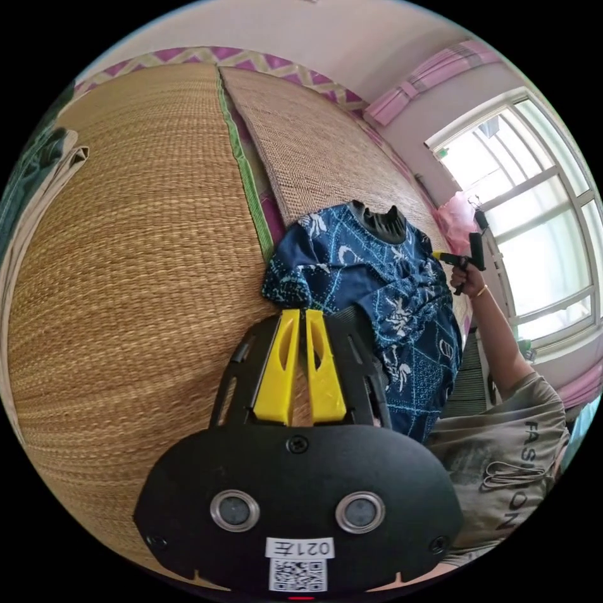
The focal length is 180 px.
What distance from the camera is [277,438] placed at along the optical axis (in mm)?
46

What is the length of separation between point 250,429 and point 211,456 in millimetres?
16

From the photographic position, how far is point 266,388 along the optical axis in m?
0.070

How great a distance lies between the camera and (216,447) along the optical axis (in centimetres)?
4.2

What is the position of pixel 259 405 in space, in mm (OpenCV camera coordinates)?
(-17, 41, 63)

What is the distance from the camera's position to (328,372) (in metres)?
0.076

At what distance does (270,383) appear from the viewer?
0.072 m

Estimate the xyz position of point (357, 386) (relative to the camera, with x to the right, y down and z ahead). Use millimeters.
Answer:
(24, 36, 69)

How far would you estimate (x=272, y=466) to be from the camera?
38 mm

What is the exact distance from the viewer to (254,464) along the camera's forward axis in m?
0.039

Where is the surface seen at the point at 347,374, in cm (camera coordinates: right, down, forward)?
(2.1, 3.3, 7.5)

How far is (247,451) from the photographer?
0.138 feet

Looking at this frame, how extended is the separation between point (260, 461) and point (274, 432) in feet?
0.035

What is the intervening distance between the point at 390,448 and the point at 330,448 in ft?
0.064

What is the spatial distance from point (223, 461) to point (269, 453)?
0.049ft

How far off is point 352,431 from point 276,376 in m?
0.040

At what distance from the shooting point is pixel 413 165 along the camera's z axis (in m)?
1.111
